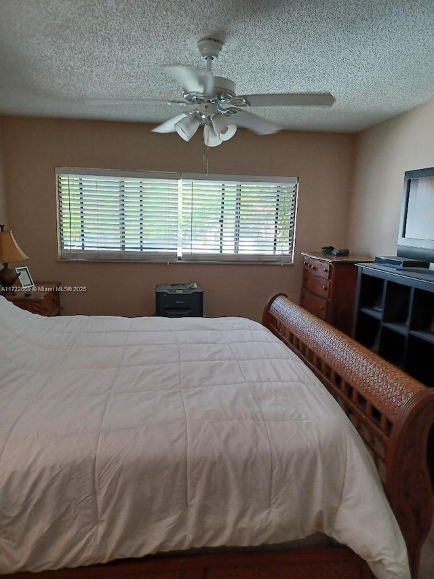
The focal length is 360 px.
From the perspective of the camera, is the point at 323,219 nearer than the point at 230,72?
No

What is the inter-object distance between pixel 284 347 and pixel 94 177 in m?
2.78

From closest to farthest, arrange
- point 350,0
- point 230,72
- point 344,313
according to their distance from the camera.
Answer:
point 350,0 → point 230,72 → point 344,313

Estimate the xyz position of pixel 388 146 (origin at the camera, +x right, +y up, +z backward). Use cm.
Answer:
(159, 132, -335)

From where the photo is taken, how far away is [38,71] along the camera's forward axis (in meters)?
2.42

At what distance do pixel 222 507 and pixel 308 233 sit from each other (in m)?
3.33

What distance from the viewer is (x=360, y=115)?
326 centimetres

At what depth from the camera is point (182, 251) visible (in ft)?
13.1

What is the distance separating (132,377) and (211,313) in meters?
2.50

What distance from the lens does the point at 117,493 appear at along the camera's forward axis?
113cm

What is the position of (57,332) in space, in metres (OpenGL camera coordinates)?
(-0.98, -0.26, -2.24)

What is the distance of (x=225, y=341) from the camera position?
2139 millimetres

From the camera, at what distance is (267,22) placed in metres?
1.80

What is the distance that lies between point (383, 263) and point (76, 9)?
96.0 inches

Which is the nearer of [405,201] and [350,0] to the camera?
[350,0]

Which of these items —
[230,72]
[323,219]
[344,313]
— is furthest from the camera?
[323,219]

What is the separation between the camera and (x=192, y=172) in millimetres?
3838

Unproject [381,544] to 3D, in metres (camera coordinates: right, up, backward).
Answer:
(0.50, -0.77, -1.10)

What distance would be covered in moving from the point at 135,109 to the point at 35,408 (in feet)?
8.99

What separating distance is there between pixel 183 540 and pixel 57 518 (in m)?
0.40

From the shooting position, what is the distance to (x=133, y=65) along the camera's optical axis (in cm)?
232

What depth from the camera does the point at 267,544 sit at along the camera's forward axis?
49.6 inches

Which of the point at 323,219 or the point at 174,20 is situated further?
the point at 323,219
